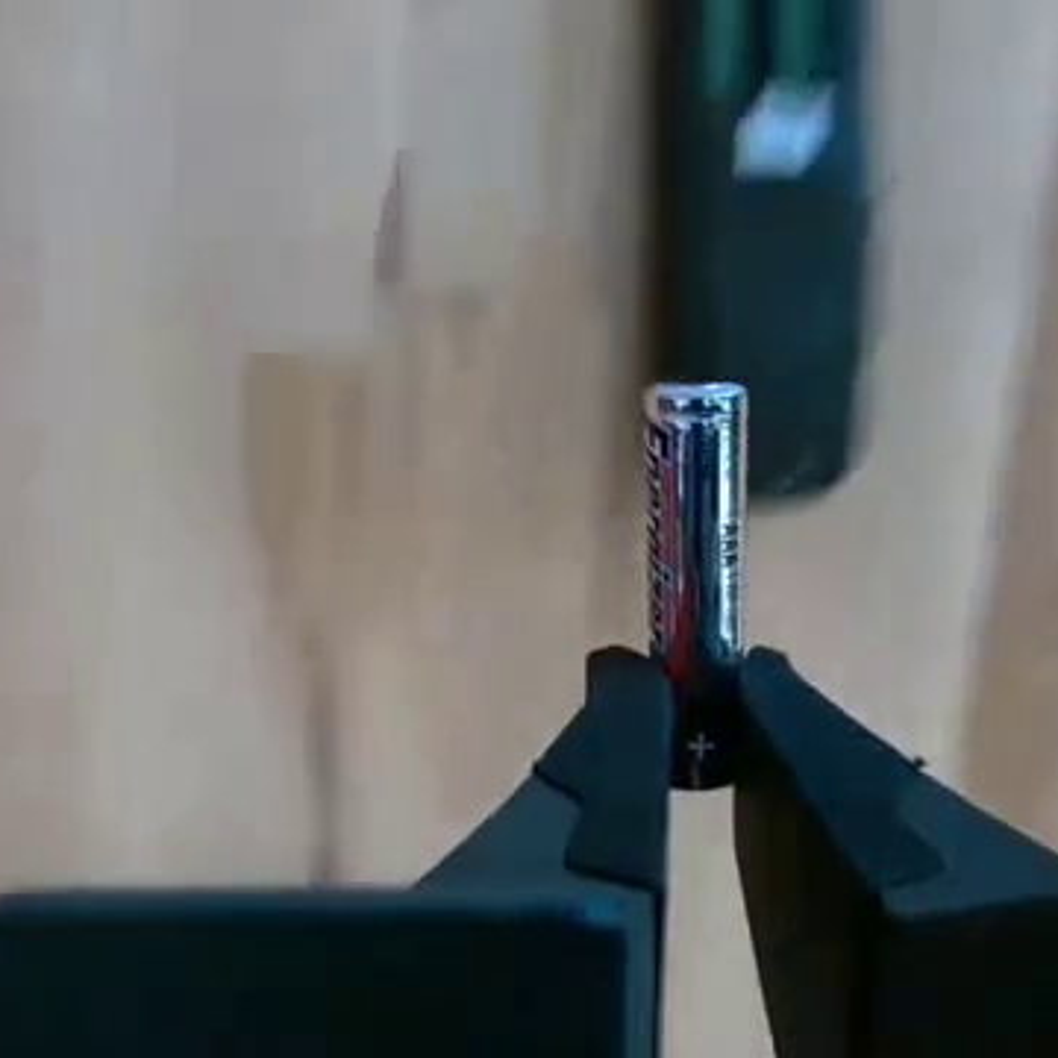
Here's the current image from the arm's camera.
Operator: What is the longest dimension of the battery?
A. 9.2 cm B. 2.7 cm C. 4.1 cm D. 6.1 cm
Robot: C
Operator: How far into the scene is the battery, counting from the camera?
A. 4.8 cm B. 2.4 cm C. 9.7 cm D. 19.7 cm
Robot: C
